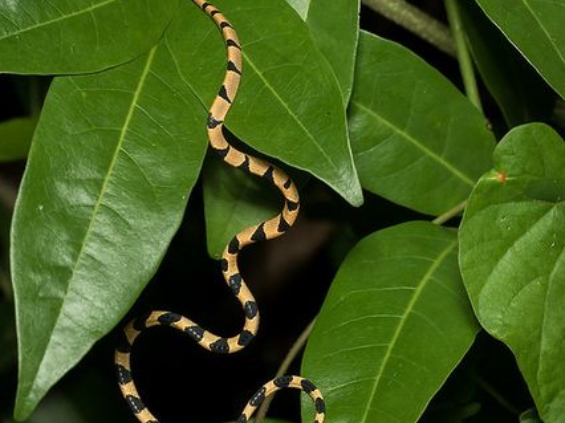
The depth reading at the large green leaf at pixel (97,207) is 46 centimetres.
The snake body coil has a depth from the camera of 55 centimetres.
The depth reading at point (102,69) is 48 centimetres.
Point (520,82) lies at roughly 54 centimetres from the camera.
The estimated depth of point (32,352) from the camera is 44 centimetres.
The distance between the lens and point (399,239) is 51 centimetres.
